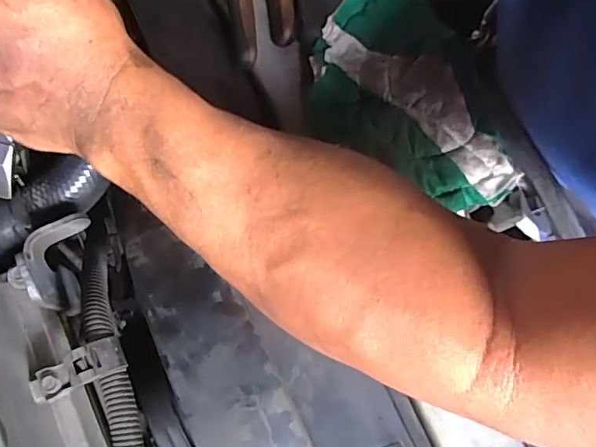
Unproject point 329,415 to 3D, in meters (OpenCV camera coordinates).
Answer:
(0.017, 0.112, 0.287)

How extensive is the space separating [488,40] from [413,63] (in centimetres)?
25.2

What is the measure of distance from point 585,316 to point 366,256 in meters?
0.078

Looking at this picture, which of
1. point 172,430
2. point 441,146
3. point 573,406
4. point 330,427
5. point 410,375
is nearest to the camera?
point 573,406

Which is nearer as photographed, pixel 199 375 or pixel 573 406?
pixel 573 406

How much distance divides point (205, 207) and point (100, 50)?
90mm

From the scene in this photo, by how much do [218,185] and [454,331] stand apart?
11.7 centimetres

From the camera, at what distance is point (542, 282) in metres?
0.199

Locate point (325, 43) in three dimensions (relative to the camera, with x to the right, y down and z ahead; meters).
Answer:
(0.017, -0.127, 0.375)

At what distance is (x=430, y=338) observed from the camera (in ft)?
0.668

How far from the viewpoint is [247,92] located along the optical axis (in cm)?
35.0

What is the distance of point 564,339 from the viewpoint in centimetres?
18.6

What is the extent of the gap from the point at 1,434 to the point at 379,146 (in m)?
0.297

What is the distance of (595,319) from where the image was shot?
0.596 ft

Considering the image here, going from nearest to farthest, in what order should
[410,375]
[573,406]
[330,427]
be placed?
1. [573,406]
2. [410,375]
3. [330,427]

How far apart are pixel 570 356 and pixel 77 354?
0.813ft

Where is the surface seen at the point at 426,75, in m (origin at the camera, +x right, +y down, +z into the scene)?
(0.085, -0.099, 0.366)

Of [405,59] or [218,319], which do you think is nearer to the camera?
[218,319]

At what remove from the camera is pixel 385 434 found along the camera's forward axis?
29.1 centimetres

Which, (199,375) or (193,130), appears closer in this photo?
(193,130)

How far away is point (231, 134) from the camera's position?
23.8 centimetres

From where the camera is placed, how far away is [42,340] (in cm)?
32.0

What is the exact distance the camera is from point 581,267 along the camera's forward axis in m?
0.197
